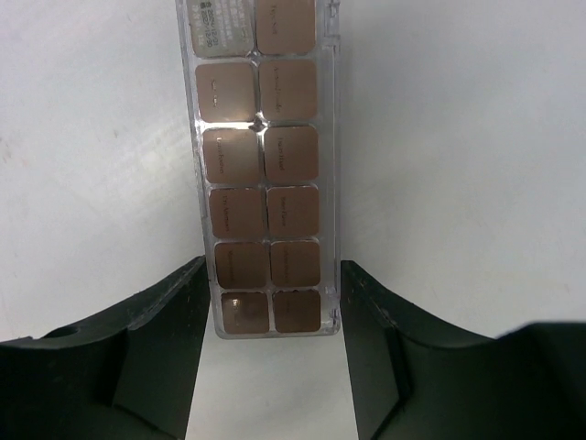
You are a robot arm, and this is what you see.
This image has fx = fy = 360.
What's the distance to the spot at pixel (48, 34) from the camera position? 12.3 centimetres
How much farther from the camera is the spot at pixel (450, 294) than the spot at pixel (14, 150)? 2.6 centimetres
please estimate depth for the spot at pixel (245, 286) 13.6 centimetres
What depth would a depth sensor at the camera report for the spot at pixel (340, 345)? 16.8 centimetres
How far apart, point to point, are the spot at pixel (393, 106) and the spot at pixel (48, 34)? 12.5 centimetres
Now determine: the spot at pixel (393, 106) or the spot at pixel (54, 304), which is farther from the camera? the spot at pixel (54, 304)
